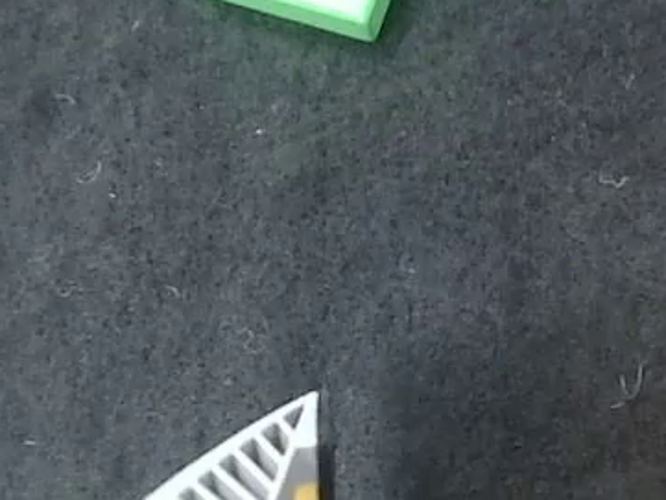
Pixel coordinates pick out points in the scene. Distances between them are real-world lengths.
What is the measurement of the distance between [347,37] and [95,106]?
49 mm

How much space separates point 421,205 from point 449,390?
31 mm

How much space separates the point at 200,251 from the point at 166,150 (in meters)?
0.02

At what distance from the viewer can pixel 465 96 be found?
143 millimetres

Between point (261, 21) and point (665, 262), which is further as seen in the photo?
point (261, 21)

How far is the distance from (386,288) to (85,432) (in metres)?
0.06

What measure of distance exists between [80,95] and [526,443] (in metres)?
0.10

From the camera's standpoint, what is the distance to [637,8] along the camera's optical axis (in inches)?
5.46

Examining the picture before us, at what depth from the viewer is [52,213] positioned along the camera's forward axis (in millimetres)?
158

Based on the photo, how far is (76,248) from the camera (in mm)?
156

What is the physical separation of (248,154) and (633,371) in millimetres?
75

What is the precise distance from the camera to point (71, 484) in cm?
14.9

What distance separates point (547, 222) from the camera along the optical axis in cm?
13.6

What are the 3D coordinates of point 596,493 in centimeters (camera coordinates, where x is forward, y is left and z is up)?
(12.8, -4.1, -3.8)

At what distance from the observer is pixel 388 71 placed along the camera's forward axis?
0.483 feet

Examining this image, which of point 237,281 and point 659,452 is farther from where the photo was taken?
point 237,281

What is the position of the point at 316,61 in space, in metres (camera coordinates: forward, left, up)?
(0.151, 0.003, 0.033)

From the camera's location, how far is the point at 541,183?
0.452 feet

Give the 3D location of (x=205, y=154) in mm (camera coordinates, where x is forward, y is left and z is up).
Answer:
(153, 23, 17)

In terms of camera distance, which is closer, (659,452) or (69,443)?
(659,452)

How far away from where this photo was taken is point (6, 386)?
0.15 m
